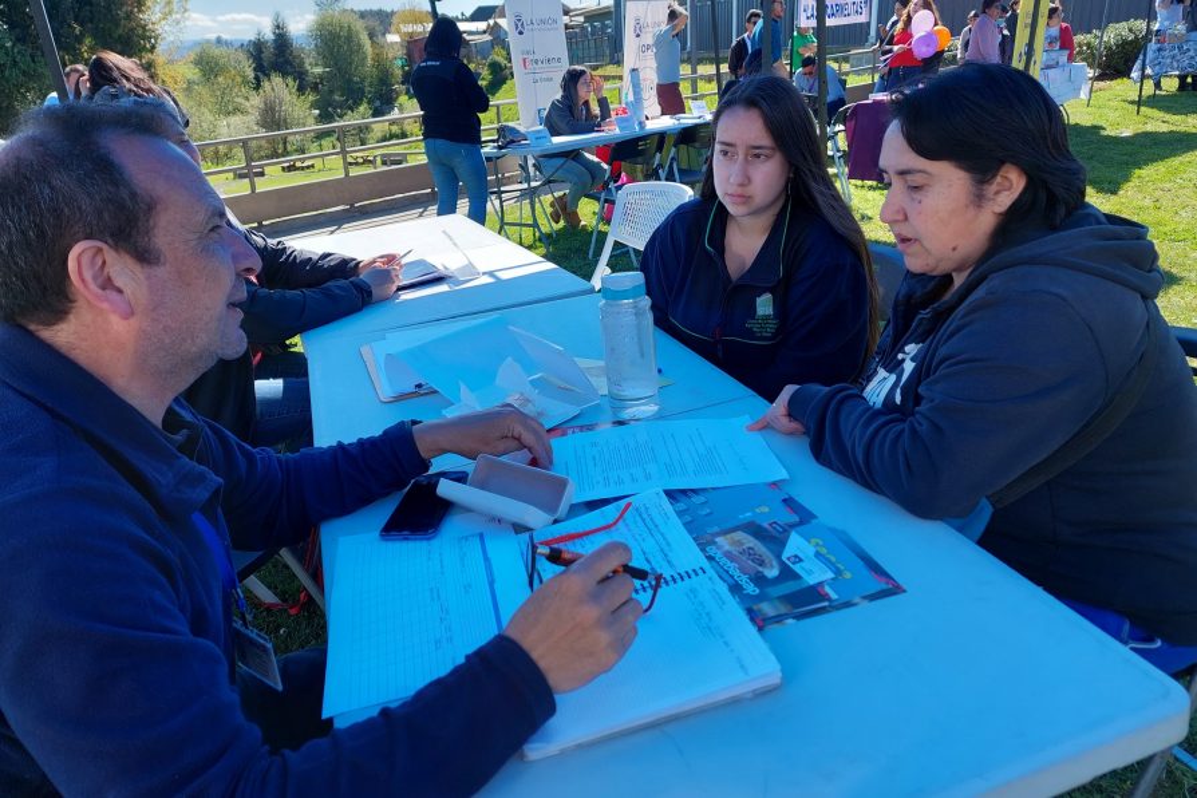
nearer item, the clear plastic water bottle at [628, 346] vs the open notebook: the open notebook
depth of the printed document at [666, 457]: 44.9 inches
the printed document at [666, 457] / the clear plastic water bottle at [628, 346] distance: 8.9 inches
